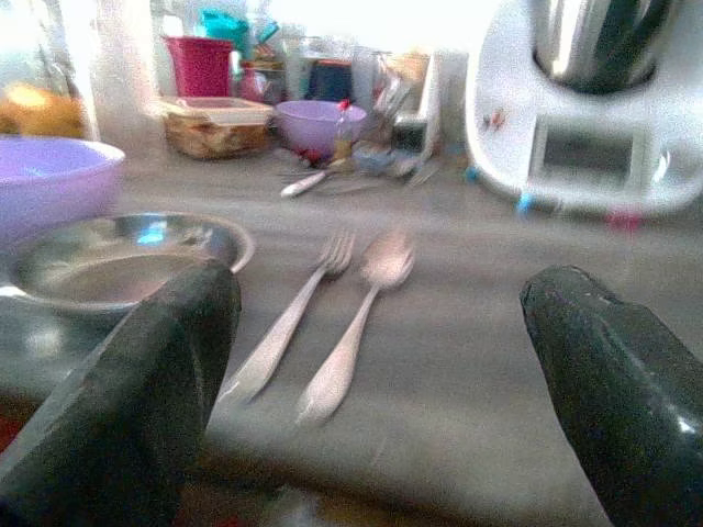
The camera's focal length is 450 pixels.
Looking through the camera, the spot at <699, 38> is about 50.2 centimeters away.
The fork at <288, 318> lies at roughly 25.6 centimeters from the camera.
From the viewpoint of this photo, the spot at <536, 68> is 54.3 centimeters away.
